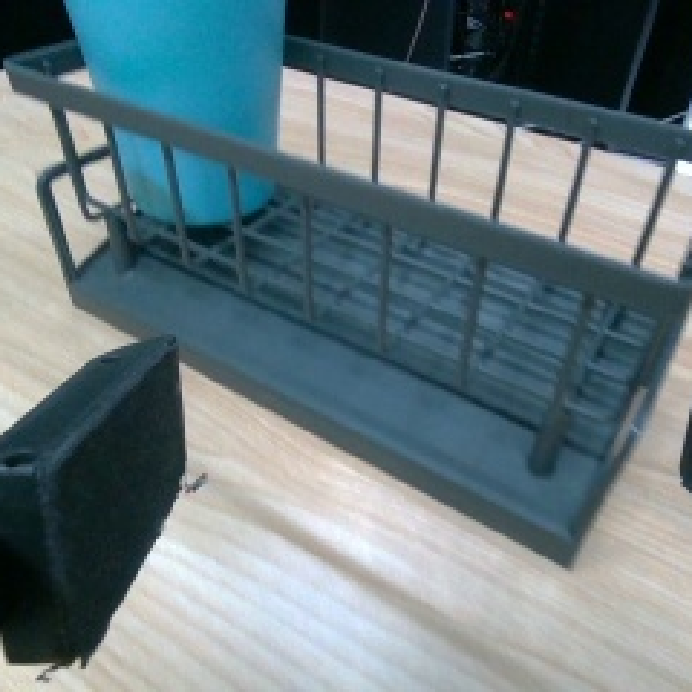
If the teal cup swapped spots with whatever lies at the centre of the frame, would the centre item head right or left?
left

If one arm comes in from the left edge of the photo and another from the right, which arm is nearer to the teal cup, right or left?
left

